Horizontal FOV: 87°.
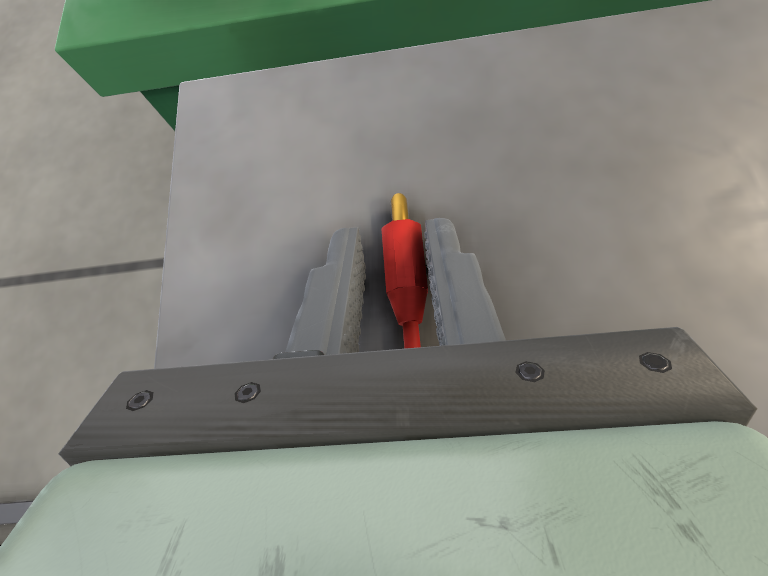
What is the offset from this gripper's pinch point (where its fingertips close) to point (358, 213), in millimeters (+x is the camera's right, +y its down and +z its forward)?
(-15, -16, 16)

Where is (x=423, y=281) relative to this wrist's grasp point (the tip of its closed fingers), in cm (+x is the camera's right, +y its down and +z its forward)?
(1.1, 1.5, -1.0)

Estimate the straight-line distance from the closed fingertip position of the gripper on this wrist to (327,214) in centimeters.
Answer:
3.8

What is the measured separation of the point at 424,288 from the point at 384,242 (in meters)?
0.025

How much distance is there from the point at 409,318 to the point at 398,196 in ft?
0.171

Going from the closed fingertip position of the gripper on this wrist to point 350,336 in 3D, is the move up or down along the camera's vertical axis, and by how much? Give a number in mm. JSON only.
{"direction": "down", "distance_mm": 31}

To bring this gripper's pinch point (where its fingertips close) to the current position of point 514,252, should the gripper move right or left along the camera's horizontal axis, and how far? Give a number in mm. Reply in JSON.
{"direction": "right", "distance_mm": 50}

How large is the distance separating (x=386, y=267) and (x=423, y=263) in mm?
14

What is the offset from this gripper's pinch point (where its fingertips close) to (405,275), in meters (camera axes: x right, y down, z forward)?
(0.004, 0.013, -0.011)

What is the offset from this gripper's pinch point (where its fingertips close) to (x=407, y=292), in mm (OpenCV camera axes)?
(5, 19, -13)

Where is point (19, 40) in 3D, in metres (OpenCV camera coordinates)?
(-1.314, -0.892, 1.458)

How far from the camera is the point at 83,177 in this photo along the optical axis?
48.75 inches

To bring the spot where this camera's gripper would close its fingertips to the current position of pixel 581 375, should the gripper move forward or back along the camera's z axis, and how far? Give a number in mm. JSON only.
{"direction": "back", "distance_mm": 95}

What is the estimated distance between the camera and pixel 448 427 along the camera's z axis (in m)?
0.063

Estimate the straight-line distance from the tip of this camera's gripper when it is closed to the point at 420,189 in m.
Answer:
0.034

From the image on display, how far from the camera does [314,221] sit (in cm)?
18.0

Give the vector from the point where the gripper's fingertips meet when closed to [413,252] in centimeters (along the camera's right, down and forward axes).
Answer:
(0.7, 0.4, -0.8)

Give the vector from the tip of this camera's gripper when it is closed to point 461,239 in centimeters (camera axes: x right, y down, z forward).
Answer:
(2.9, -0.3, 0.8)

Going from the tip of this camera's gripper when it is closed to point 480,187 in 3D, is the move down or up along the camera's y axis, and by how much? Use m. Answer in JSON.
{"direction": "up", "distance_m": 0.027}

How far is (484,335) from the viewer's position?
97 millimetres
